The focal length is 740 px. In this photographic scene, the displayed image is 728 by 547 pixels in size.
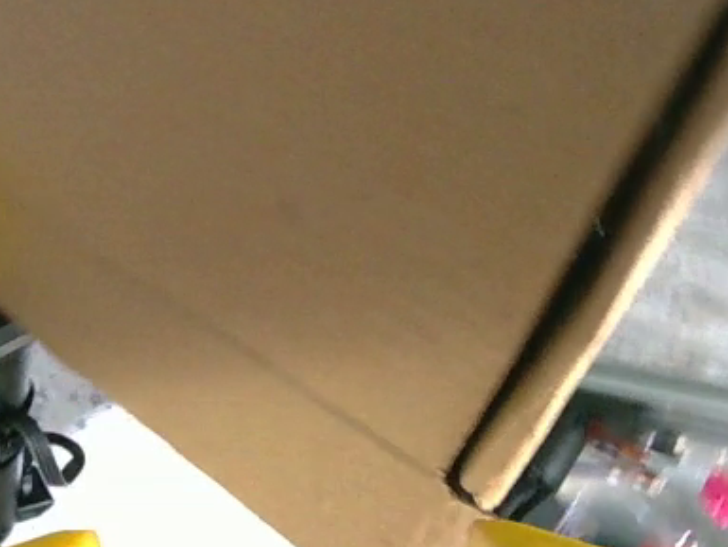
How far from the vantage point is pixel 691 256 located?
364mm

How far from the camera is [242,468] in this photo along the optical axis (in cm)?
19.3

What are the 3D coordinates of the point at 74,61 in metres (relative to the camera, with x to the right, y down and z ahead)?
(-0.069, -0.051, 0.170)

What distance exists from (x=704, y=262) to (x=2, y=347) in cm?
30.8

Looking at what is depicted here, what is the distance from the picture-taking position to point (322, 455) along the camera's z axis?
17.8 cm

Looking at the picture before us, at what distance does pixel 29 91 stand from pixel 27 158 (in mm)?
19

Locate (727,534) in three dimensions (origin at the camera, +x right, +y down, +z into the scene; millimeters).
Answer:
(313, 228, 676)

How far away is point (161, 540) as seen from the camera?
0.753 meters

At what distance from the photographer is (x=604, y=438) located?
2.056 ft

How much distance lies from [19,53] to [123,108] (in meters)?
0.036

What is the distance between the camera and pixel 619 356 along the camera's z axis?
0.502m

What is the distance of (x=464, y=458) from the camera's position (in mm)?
160

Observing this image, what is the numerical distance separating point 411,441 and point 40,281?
0.118 metres

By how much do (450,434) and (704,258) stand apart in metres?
0.247

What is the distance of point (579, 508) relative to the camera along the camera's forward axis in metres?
0.939

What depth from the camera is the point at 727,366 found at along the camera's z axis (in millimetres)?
431

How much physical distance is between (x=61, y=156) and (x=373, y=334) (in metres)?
0.094

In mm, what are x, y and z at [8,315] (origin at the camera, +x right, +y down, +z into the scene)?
(-113, 13, 223)
